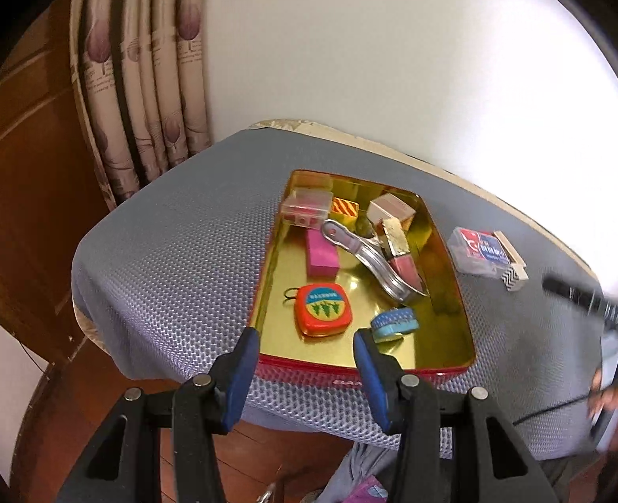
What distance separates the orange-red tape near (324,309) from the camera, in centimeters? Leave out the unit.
21.0
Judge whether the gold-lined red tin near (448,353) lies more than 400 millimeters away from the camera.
No
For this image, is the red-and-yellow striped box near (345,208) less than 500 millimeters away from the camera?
Yes
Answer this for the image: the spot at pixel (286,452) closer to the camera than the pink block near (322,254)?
No
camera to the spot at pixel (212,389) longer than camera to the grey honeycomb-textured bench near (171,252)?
No
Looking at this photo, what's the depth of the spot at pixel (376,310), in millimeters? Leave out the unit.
235
